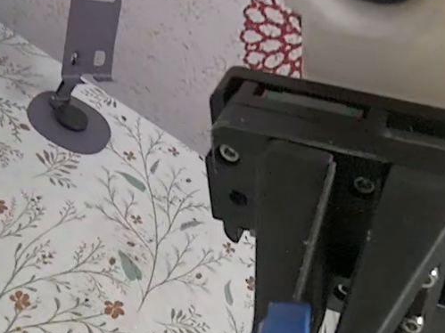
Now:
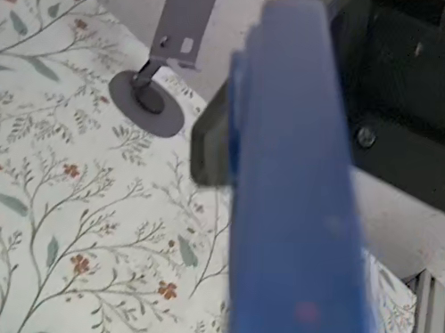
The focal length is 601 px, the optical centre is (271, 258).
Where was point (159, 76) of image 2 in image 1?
[77, 92]
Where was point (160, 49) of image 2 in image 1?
[72, 67]
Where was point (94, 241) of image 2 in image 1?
[32, 274]
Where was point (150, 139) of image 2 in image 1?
[77, 158]
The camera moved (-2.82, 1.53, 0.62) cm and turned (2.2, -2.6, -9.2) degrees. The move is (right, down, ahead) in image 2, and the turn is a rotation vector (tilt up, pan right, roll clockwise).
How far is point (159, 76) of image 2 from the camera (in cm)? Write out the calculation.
Same point in image 1: (77, 92)
Lens distortion: small, but non-square pixels can throw off triangulation
Estimated depth: about 66.2 cm
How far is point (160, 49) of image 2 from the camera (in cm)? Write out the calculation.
Same point in image 1: (72, 67)
Lens distortion: small, but non-square pixels can throw off triangulation
Estimated depth: about 58.0 cm
